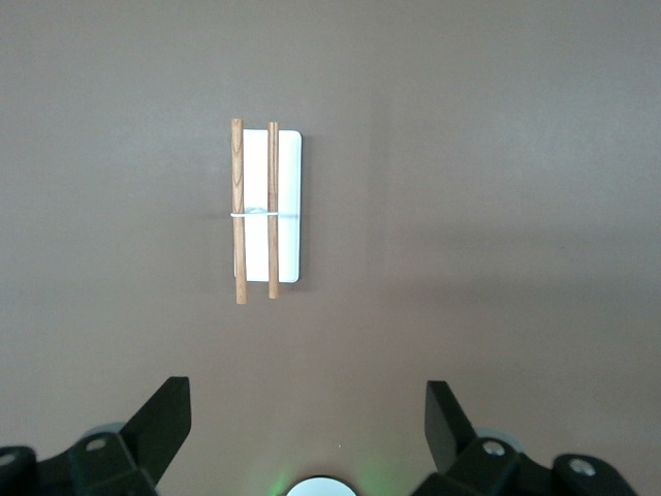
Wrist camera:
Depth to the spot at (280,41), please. 60.2cm
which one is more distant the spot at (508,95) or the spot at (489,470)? the spot at (508,95)
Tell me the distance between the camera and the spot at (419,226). 64.4cm
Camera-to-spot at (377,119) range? 61.7cm
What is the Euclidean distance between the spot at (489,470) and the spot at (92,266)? 72.6cm
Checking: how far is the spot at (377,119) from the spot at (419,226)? 18.1cm
